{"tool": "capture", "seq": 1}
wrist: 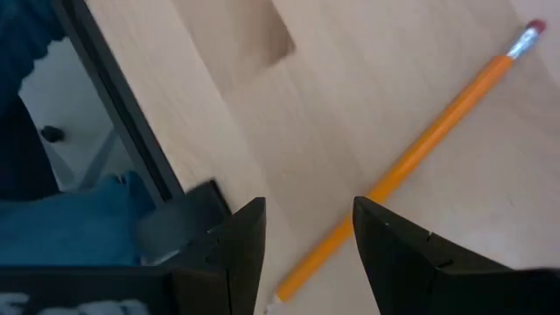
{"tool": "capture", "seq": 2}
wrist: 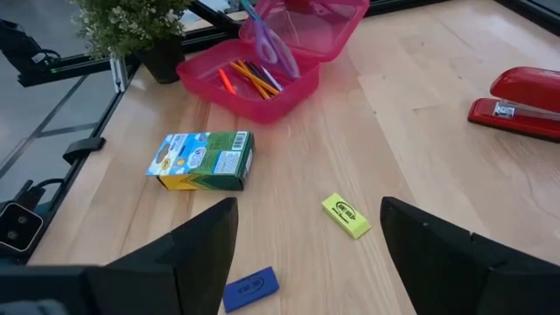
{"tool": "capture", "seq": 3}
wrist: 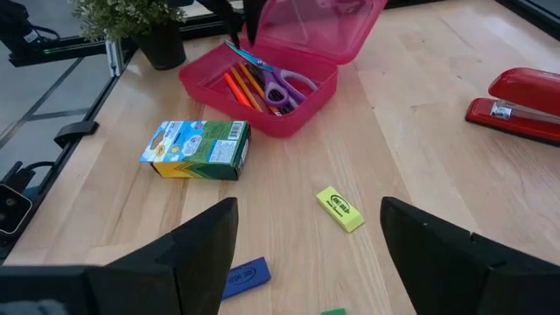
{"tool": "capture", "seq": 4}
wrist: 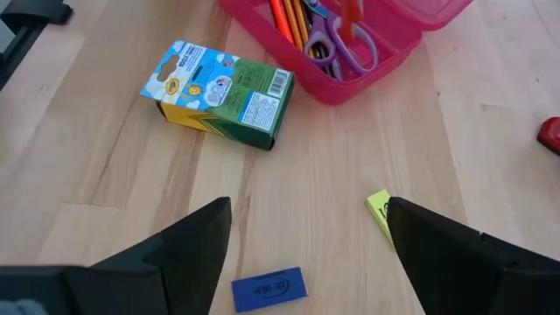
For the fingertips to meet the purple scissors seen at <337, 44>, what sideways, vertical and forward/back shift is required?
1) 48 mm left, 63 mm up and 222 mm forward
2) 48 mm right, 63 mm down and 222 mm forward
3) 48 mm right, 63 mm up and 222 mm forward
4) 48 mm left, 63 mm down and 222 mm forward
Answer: 3) 48 mm right, 63 mm up and 222 mm forward
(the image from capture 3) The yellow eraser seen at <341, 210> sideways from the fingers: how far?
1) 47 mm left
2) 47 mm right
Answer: 2) 47 mm right
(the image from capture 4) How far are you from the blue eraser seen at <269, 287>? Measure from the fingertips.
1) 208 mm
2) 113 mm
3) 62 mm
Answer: 2) 113 mm
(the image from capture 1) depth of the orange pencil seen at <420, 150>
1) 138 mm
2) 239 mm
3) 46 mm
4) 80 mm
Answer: 1) 138 mm
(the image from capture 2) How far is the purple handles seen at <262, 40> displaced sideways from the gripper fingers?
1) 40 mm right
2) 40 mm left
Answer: 2) 40 mm left
